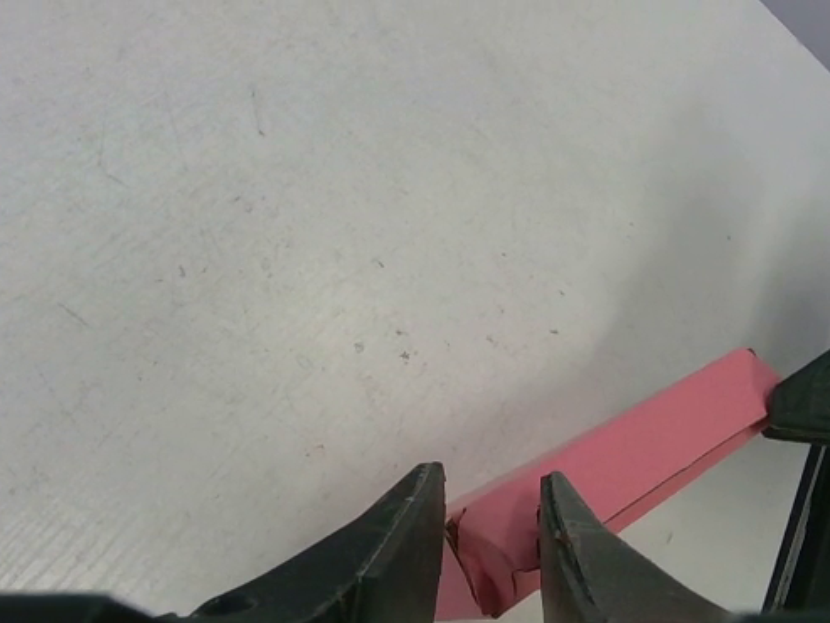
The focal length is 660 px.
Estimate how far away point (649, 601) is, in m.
0.077
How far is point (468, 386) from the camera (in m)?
0.260
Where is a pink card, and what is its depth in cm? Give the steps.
Position in the image: (635, 460)
Opposite edges: (569, 444), (625, 524)
Span in the image = √((625 − 569)² + (524 − 444)²) = 98 px
Real span ≈ 2.5 cm
Depth = focal length × real span / span in the image = 660 × 2.5 / 98 = 16.8 cm
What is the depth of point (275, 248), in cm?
24.2
